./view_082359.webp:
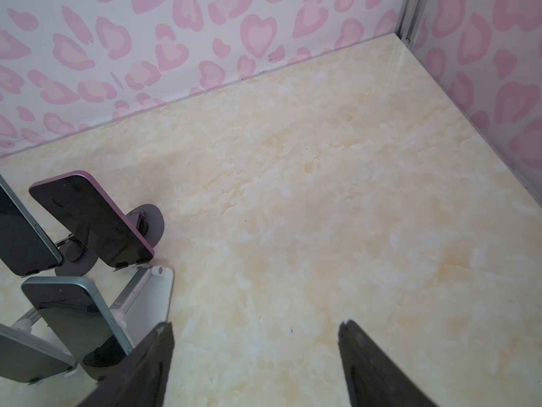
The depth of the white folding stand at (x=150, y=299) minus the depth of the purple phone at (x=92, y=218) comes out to 43 millimeters.
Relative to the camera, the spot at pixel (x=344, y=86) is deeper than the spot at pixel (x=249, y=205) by 83 millimeters.
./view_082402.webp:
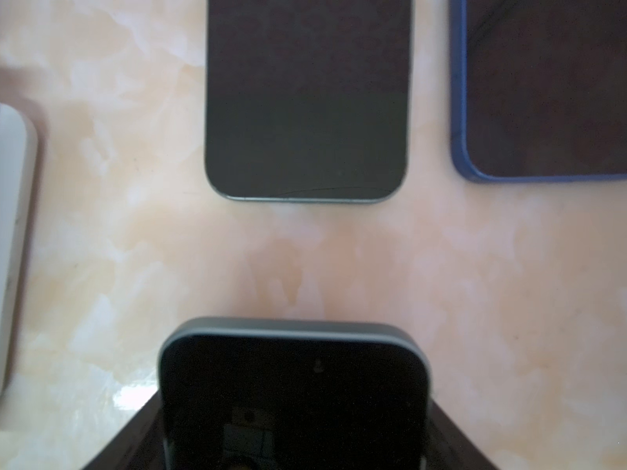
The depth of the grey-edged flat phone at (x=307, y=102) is 90 millimeters.
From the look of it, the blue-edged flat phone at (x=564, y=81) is 95 millimeters from the camera.
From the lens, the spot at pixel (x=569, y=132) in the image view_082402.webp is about 95 millimeters away.
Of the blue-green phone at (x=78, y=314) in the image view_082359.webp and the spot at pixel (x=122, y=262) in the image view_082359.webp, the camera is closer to the blue-green phone at (x=78, y=314) in the image view_082359.webp.
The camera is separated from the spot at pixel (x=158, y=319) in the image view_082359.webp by 286 millimeters.
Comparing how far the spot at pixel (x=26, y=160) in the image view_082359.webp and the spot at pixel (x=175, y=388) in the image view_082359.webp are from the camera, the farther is the spot at pixel (x=26, y=160) in the image view_082359.webp.
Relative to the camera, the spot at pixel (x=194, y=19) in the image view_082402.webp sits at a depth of 95 millimeters.
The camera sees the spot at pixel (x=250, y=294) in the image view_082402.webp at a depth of 97 millimeters.
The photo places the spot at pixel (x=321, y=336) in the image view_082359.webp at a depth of 260 millimeters.
